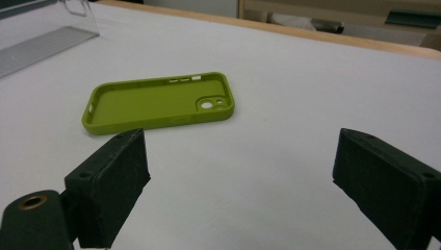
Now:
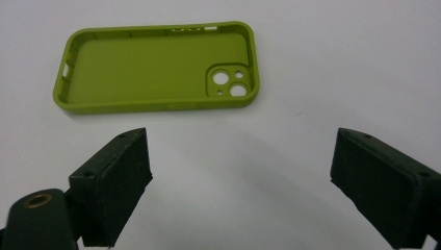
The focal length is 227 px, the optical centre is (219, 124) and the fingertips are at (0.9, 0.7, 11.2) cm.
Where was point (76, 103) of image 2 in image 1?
[99, 123]
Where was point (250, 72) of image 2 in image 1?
[227, 99]
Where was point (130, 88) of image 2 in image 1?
[139, 115]
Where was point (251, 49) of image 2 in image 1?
[226, 86]
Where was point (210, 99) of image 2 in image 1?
[199, 112]
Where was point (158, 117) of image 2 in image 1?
[162, 131]
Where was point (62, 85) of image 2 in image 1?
[88, 116]
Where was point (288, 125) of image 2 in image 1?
[260, 127]
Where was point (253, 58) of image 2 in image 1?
[228, 90]
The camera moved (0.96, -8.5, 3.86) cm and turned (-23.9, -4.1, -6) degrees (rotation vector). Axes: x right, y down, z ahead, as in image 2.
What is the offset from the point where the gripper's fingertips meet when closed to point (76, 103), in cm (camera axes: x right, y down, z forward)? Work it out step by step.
In image 1: (99, 123)
Lens distortion: small
Corrected for the turn = (99, 123) rotated by (23.9, 4.1, 6) degrees = (114, 11)
Disparity in y = 11 − 103 = -92 px
Pixels from centre = 11 − 124 = -113 px
Depth = (focal length × move down − pixels from centre × move ahead) / disparity = (227 × (-8.5) − (-113) × 3.86) / (-92) = (-1929.5 − (-436.18)) / (-92) = -1493.32 / (-92) = 16.2 cm
Right of the camera ≈ -10.4 cm
Down from the camera ≈ -1.5 cm
From the fingertips = (right, down, depth) − fingertips = (-10.4, -1.5, 16.2) − (0.9, 0.7, 11.2) = (-11.3, -2.2, 5.0) cm
Between the fingers? no
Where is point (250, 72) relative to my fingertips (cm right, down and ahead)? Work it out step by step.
In image 1: (227, 99)
Lens distortion: small
Corrected for the turn = (227, 99) rotated by (23.9, 4.1, 6) degrees = (255, -6)
Disparity in y = -6 − 72 = -78 px
Pixels from centre = -6 − 124 = -130 px
Depth = (focal length × move down − pixels from centre × move ahead) / disparity = (227 × (-8.5) − (-130) × 3.86) / (-78) = (-1929.5 − (-501.8)) / (-78) = -1427.7 / (-78) = 18.3 cm
Right of the camera = (x − centre x) × depth / focal length = (250 − 219) × 18.3 / 227 = 2.5 cm
Down from the camera = (y − centre y) × depth / focal length = (72 − 124) × 18.3 / 227 = -4.2 cm
From the fingertips = (right, down, depth) − fingertips = (2.5, -4.2, 18.3) − (0.9, 0.7, 11.2) = (1.6, -4.9, 7.1) cm
Between the fingers? no
